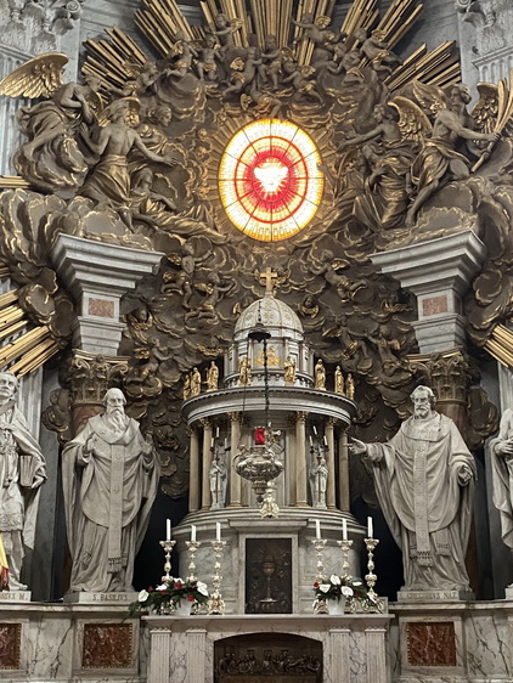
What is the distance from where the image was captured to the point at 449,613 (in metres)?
11.2

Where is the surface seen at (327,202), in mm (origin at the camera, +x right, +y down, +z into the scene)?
(1093, -2121, 14911)

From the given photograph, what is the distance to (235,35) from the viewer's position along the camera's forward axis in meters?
15.5

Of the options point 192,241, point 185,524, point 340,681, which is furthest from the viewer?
point 192,241

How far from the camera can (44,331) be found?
42.6 ft

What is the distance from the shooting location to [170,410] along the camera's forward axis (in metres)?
13.9

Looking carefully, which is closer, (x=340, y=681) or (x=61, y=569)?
(x=340, y=681)

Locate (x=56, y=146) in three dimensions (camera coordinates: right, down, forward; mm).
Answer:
(-2768, -2686, 13567)

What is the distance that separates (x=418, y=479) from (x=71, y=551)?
4.46 metres

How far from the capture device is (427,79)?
50.0ft

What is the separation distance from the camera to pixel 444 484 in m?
11.8

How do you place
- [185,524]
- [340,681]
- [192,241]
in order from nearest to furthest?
[340,681] < [185,524] < [192,241]

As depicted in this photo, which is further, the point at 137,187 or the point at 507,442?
the point at 137,187

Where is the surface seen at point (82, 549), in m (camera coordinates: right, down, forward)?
(-2.17, 2.59, 11.80)

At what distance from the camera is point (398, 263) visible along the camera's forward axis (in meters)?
13.2

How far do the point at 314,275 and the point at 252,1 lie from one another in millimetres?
4725

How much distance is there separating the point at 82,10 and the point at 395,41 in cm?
493

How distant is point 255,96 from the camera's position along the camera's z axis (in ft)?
50.2

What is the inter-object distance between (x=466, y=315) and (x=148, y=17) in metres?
7.20

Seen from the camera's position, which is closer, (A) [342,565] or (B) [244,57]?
(A) [342,565]

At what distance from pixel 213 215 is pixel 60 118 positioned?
267 centimetres

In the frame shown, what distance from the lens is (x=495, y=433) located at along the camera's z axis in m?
12.6

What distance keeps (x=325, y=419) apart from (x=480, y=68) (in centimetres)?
577
